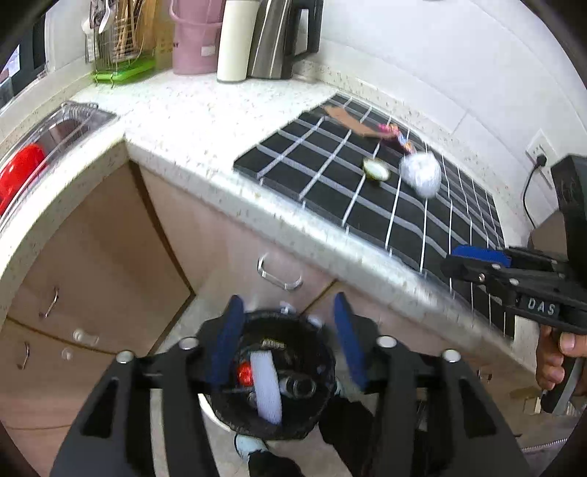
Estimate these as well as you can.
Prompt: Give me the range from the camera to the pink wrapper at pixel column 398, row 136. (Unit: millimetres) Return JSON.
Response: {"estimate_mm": 326}

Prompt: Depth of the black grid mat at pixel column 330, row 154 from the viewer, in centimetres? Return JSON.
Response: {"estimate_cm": 27.6}

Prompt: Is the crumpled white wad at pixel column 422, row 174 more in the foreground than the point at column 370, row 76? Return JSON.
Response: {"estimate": true}

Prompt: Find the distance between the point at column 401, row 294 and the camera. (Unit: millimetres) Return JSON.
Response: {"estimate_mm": 202}

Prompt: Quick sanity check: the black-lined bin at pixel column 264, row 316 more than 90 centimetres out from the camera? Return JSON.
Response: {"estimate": false}

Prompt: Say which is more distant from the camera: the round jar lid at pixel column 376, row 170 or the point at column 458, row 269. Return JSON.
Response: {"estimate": "round jar lid at pixel column 376, row 170"}

